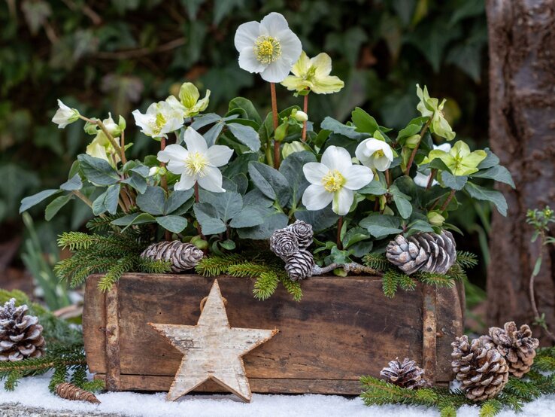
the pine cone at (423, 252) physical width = 3.7 cm
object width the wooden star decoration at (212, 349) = 11.8 cm
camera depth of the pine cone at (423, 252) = 91.5 cm
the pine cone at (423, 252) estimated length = 6.9 cm
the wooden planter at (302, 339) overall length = 38.2 cm
